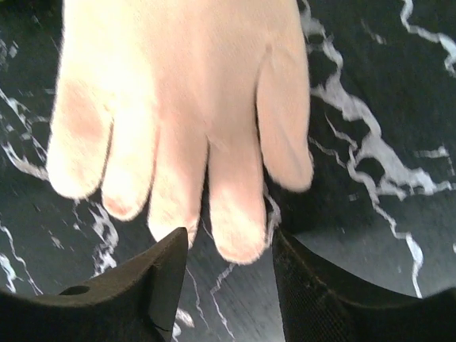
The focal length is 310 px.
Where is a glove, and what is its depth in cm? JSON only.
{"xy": [179, 103], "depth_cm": 14.5}
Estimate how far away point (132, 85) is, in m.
0.145
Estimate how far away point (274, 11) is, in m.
0.122
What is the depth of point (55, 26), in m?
0.166
